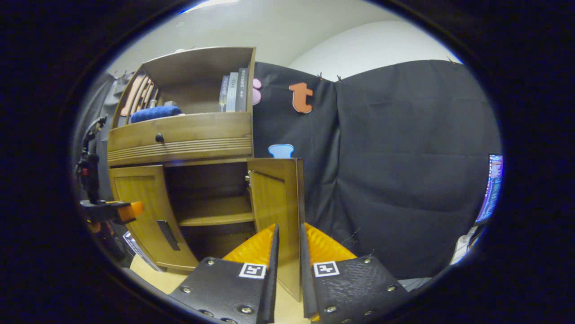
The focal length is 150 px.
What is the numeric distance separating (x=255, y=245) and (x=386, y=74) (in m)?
1.23

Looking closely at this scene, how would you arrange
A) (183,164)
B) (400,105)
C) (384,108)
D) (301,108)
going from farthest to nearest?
(301,108) > (384,108) > (400,105) > (183,164)

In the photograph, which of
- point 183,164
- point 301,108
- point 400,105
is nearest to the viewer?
point 183,164

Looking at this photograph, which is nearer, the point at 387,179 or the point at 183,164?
the point at 183,164

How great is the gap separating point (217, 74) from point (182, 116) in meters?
0.54

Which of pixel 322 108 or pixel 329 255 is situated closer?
pixel 329 255

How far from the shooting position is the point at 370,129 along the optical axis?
0.82m

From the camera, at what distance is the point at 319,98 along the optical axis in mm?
1025

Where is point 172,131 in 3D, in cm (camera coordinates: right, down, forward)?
(-32.7, -10.9, 30.0)

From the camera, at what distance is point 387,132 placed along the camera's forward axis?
2.350 ft

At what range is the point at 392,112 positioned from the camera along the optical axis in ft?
2.22

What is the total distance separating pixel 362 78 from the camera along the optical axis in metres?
0.84

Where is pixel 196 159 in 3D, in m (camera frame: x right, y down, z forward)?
(-0.249, -0.017, 0.338)

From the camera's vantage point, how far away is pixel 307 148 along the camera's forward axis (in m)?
0.96

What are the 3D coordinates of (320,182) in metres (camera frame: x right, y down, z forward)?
(0.236, 0.136, 1.015)

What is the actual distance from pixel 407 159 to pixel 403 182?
0.493ft

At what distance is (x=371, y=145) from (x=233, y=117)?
81.7 centimetres

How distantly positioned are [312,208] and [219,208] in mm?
685

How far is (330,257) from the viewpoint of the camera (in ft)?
0.26

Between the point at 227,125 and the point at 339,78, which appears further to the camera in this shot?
the point at 339,78

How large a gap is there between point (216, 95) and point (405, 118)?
1134 millimetres

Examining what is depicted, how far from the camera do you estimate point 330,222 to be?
1065 mm

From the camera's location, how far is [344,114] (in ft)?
3.28
